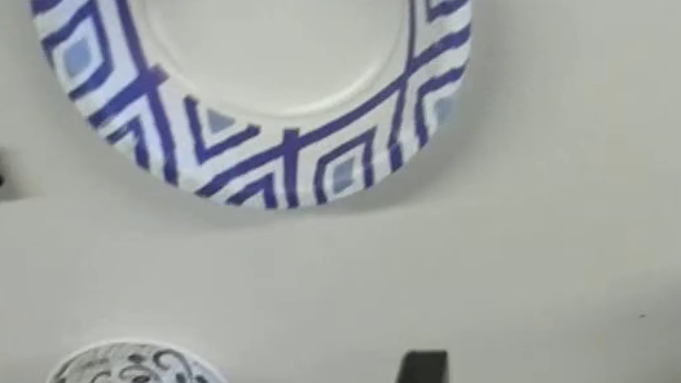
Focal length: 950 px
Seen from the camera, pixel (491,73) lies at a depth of 38.8 centimeters.
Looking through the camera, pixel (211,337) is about 45.1 centimeters away.
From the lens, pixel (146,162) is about 37.6 centimeters away.
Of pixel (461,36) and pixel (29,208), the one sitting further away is pixel (29,208).
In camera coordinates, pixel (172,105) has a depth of 39.0 centimeters.
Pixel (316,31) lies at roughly 38.2 centimeters from the camera.
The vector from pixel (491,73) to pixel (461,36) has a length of 4.6 centimeters.
